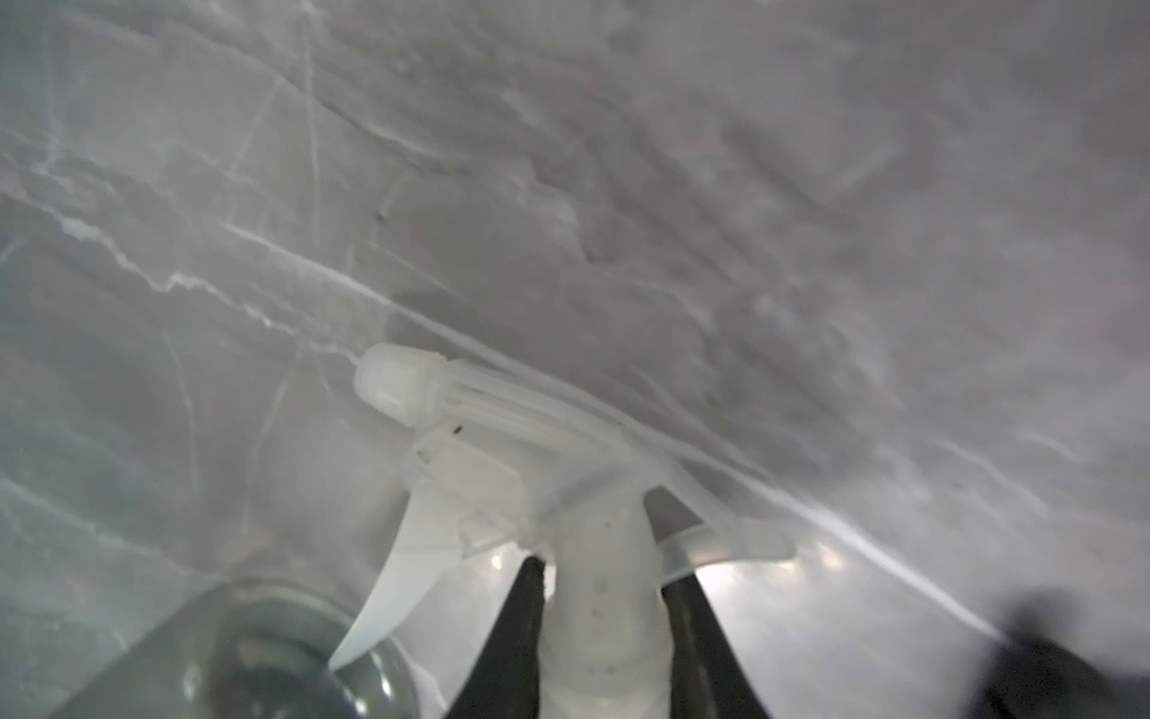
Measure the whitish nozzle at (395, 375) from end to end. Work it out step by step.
Actual size ≈ 1.7 cm
Endpoints: (379, 410), (408, 347)
Size in pixels = √((408 - 379)² + (410 - 347)²) = 69 px
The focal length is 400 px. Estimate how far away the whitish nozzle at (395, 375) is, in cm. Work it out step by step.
Depth = focal length · actual size / size in pixels = 400 · 1.7 / 69 = 9.9 cm
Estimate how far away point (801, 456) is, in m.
0.09
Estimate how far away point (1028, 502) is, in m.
0.09
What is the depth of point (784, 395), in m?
0.09
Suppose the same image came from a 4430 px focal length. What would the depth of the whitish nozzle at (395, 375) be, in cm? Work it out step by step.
Depth = focal length · actual size / size in pixels = 4430 · 1.7 / 69 = 109.1 cm
